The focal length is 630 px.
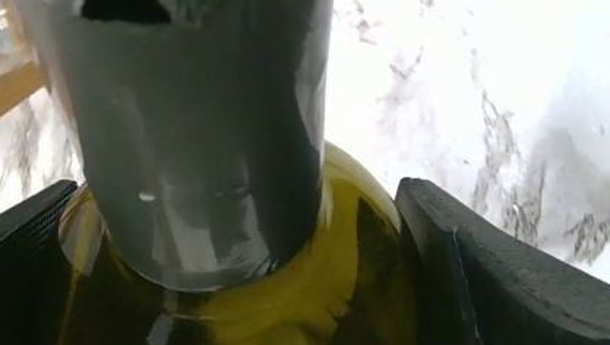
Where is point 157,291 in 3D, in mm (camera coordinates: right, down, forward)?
(-24, 19, 104)

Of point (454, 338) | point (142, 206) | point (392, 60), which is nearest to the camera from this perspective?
point (142, 206)

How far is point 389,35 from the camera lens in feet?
1.037

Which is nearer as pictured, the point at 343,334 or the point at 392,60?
the point at 343,334

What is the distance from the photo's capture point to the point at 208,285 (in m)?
0.103

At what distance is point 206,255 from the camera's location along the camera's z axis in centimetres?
9.6

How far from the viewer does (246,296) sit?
106 mm

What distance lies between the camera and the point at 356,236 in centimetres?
11.6

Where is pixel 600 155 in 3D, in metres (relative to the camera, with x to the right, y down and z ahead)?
(0.118, -0.007, 0.261)

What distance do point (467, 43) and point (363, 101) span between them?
0.186ft

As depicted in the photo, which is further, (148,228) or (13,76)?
(13,76)

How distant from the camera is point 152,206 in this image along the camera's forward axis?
0.284ft

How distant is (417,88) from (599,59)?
78mm

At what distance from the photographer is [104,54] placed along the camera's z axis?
6.4 centimetres

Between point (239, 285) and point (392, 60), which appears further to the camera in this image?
point (392, 60)

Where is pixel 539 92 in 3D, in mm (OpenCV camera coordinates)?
(100, -35, 276)

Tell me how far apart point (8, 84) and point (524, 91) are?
11.91 inches

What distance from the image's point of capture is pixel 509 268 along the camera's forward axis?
0.094 metres

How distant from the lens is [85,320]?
105mm

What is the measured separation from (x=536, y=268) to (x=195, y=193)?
5.0 cm

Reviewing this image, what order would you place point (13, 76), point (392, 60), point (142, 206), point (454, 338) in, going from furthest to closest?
point (13, 76) > point (392, 60) > point (454, 338) > point (142, 206)

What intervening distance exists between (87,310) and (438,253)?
0.203ft

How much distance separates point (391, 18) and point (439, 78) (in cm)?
4.3
